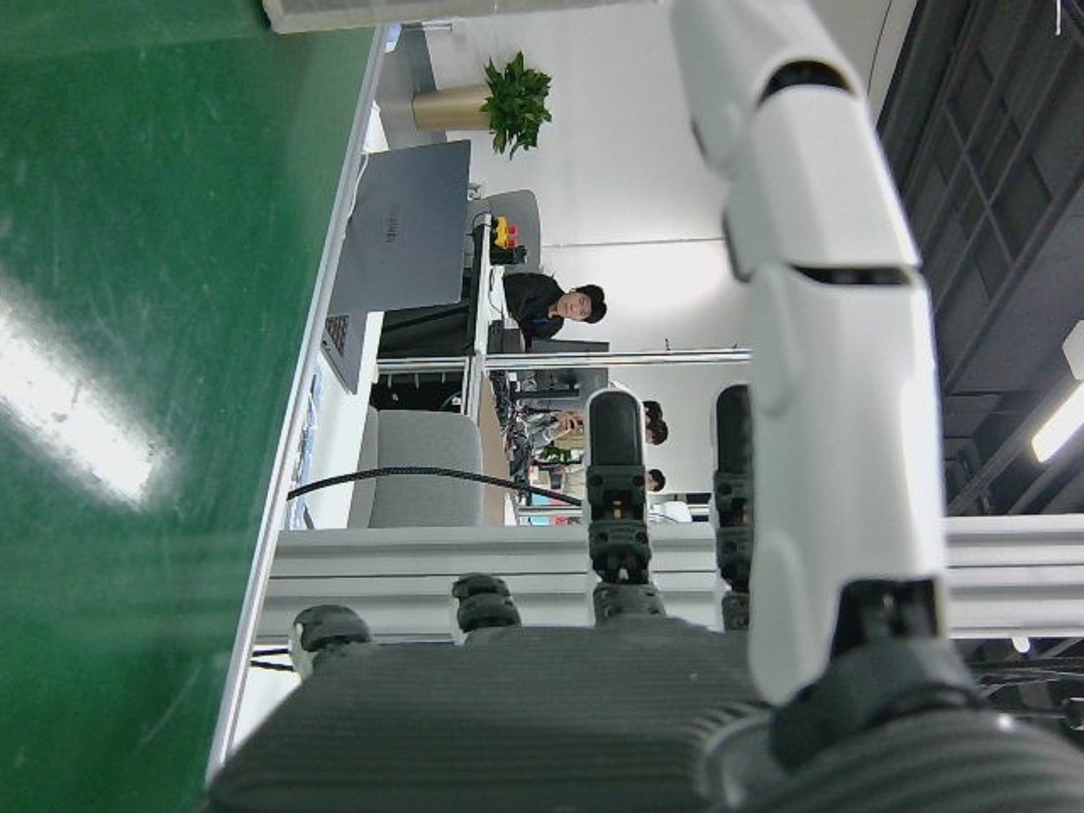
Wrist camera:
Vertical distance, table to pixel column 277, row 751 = 0.105 m
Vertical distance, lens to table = 0.138 m
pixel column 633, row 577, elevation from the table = 0.147 m
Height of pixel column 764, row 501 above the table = 0.154 m
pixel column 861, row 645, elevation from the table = 0.160 m
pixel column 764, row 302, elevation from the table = 0.155 m
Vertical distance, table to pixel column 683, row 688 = 0.146 m
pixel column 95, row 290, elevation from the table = 0.000 m
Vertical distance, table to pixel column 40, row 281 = 0.000 m
